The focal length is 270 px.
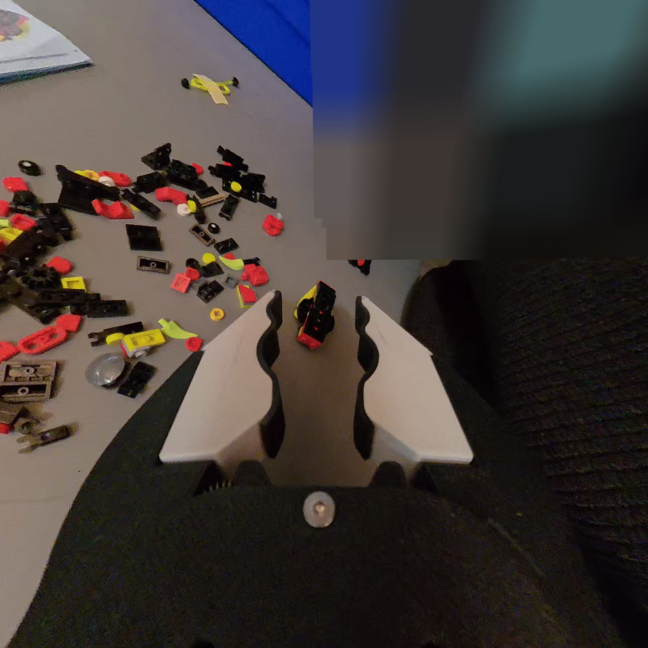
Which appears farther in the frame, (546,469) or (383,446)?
(546,469)

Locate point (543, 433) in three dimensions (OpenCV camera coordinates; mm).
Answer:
(141, 70, 175)

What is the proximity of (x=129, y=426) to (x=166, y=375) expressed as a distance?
0.267 ft

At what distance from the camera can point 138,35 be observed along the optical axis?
0.241 m

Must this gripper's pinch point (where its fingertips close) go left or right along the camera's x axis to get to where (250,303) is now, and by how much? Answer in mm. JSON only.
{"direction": "left", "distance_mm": 50}

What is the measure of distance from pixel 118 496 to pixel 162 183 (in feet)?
0.644

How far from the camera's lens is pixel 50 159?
0.510 feet

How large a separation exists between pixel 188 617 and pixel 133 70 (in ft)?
1.098

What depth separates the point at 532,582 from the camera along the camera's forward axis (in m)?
0.042

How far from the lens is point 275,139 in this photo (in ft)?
0.963

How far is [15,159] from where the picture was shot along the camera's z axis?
145 millimetres

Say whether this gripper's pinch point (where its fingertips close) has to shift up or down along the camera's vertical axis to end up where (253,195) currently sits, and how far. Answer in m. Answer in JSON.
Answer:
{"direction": "up", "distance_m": 0.095}

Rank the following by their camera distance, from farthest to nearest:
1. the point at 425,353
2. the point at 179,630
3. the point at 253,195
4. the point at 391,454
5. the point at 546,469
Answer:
1. the point at 253,195
2. the point at 546,469
3. the point at 425,353
4. the point at 391,454
5. the point at 179,630

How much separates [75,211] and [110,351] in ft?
0.281

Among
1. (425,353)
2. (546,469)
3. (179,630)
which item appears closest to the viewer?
(179,630)

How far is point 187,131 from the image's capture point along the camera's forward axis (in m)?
0.226

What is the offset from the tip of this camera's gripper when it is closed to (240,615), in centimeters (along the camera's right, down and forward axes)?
(-1.2, 5.6, -11.4)

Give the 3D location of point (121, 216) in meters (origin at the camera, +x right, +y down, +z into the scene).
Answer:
(-0.121, -0.064, 0.163)

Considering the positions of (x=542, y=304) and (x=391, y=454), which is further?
(x=542, y=304)

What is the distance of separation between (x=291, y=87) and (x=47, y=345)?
1.358 feet

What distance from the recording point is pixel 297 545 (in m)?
0.046

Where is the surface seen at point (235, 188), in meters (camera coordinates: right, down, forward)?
(-0.072, -0.110, 0.221)

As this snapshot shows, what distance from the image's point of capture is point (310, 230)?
10.32 inches

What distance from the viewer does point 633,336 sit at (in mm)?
147

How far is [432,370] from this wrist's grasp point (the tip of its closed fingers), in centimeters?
8.0

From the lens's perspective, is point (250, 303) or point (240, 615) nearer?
point (240, 615)
